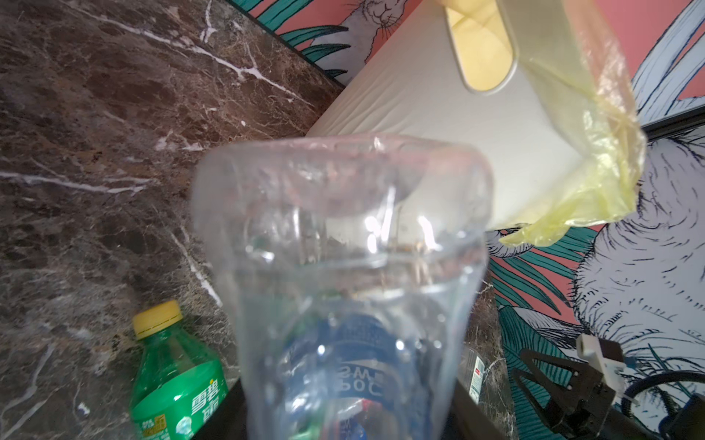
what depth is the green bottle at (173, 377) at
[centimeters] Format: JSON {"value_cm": 17.9}
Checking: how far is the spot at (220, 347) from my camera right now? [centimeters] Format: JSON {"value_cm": 24.8}
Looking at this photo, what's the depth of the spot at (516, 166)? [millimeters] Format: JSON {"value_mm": 175}
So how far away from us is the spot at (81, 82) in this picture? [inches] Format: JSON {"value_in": 9.0}
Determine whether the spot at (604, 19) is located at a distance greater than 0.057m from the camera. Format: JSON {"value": true}
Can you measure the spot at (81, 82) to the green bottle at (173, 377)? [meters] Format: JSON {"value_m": 0.258}
